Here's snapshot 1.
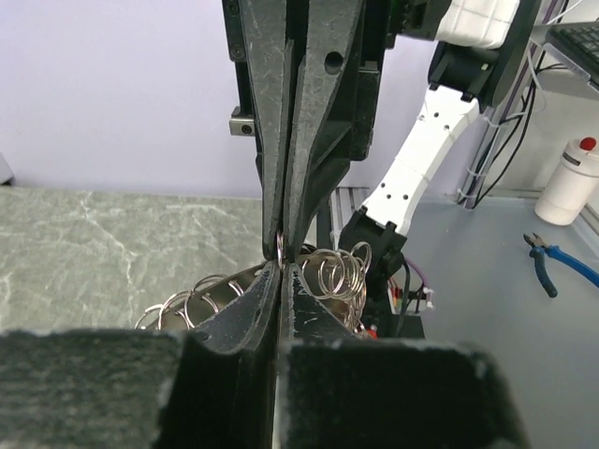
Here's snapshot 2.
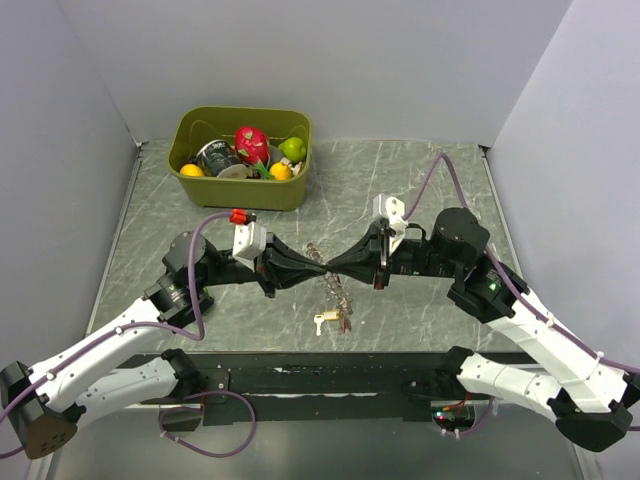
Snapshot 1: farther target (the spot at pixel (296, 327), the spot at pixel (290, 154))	The spot at pixel (290, 154).
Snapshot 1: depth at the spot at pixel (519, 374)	19.5 inches.
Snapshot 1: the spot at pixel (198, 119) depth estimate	28.6 inches.
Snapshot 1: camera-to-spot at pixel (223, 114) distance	28.3 inches.
